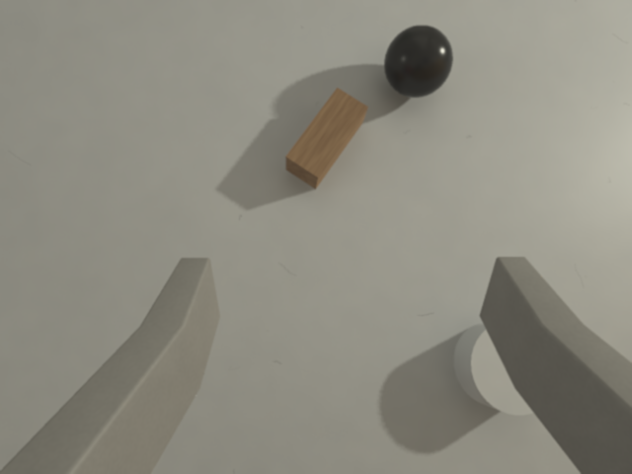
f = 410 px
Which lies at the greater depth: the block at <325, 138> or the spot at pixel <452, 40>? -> spot at pixel <452, 40>
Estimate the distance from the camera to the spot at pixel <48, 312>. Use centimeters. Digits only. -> 23.2
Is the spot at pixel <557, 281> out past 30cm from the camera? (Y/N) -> N.
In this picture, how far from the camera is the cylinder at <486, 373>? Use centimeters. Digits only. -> 21.7
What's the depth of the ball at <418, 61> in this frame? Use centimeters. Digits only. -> 24.0
